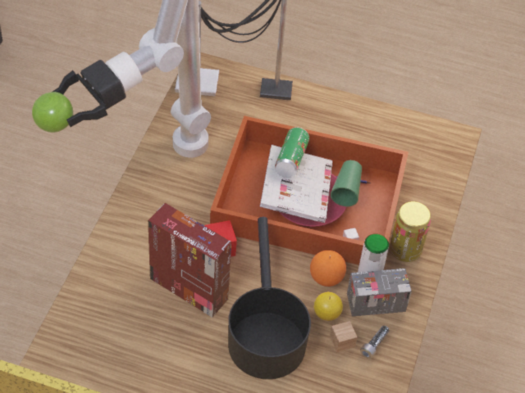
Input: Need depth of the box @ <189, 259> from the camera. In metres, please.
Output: 2.34 m
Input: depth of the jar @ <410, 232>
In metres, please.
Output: 2.47 m
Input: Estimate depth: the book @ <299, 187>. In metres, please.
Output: 2.59 m
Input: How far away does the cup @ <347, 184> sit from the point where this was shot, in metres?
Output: 2.57 m
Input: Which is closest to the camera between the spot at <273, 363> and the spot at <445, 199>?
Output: the spot at <273, 363>
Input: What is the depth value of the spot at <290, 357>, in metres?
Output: 2.30 m
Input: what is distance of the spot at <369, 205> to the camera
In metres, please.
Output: 2.66 m
